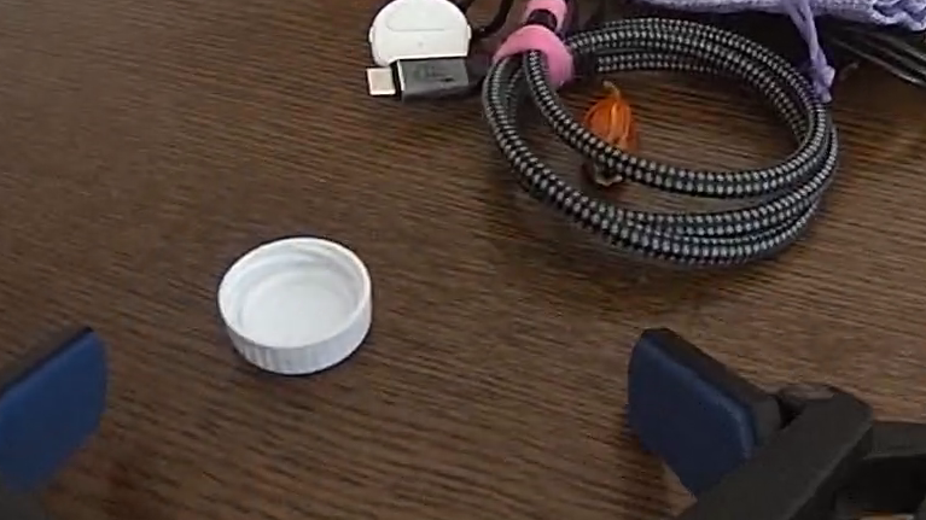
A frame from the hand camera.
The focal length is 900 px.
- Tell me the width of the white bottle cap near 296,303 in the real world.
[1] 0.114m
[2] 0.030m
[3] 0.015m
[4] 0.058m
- 2
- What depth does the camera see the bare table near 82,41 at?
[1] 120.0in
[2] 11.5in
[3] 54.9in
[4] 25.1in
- 2
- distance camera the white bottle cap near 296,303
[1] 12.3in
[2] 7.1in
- 2
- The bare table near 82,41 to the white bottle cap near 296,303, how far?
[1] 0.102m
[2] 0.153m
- 2
